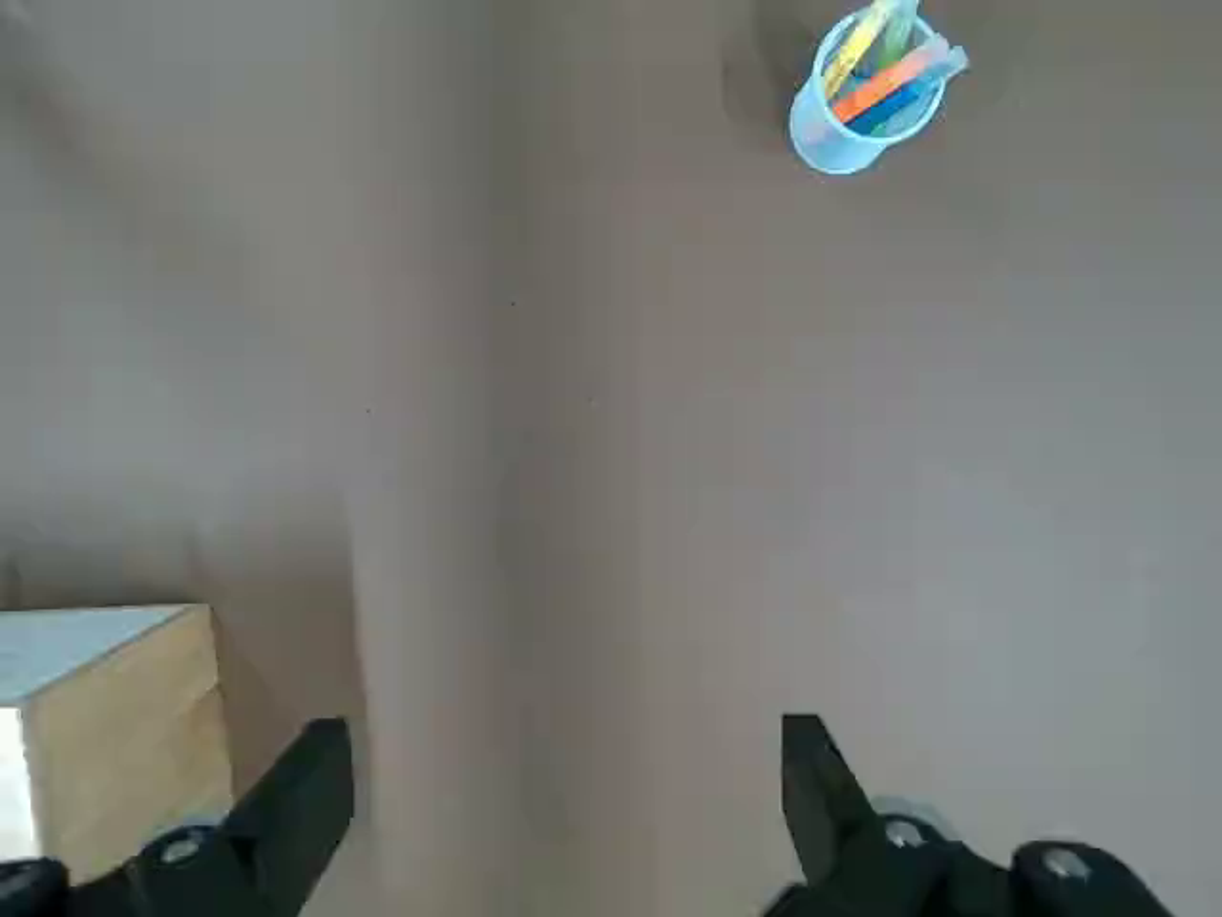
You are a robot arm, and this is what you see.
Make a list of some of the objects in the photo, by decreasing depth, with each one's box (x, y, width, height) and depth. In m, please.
1. light blue cup: [789, 10, 156, 166], 0.555 m
2. blue marker: [846, 48, 122, 88], 0.545 m
3. wooden box: [0, 606, 233, 277], 0.532 m
4. orange marker: [832, 36, 117, 88], 0.510 m
5. green marker: [876, 0, 44, 69], 0.503 m
6. yellow marker: [823, 0, 74, 101], 0.498 m

